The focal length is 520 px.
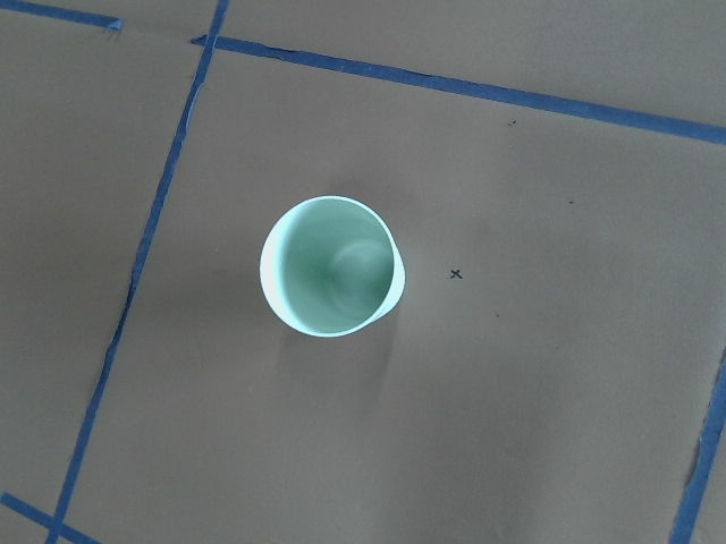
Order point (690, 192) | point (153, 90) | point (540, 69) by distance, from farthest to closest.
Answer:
point (153, 90), point (540, 69), point (690, 192)

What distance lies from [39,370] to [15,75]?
0.852 ft

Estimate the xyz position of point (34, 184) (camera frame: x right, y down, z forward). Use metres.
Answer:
(-0.278, -0.073, 0.441)

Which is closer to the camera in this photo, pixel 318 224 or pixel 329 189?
pixel 318 224

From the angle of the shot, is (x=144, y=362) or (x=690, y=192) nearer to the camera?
(x=690, y=192)

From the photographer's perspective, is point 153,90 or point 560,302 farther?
point 153,90

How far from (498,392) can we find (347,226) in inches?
5.56

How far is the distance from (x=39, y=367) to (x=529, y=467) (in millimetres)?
377

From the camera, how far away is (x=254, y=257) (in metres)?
0.382

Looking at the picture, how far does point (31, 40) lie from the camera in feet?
1.506

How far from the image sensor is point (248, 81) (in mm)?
398

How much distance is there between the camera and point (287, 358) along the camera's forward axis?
14.45 inches

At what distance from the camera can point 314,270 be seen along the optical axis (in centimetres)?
34.7

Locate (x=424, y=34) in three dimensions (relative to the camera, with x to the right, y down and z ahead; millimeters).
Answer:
(42, -165, 366)

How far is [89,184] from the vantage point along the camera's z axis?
42.6cm

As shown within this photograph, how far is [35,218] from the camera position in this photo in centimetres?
43.7

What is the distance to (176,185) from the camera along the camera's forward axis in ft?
1.329

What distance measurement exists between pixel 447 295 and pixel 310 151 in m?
0.143

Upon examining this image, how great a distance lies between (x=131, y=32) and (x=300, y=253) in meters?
0.264

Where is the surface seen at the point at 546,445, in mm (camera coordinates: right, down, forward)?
(111, 107, 319)

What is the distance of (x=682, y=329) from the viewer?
0.307 metres

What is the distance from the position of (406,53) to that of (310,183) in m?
0.113

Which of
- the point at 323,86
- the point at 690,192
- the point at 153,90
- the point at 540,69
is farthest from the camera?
the point at 153,90
